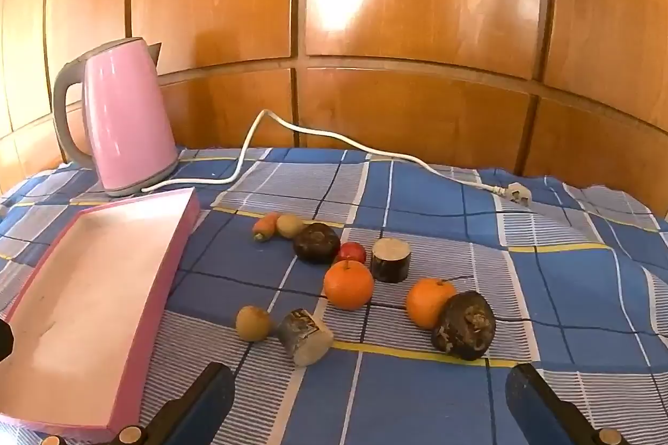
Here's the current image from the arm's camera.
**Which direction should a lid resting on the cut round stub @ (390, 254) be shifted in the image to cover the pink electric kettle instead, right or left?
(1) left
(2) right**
(1)

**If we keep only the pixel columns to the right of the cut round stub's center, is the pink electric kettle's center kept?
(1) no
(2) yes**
(1)

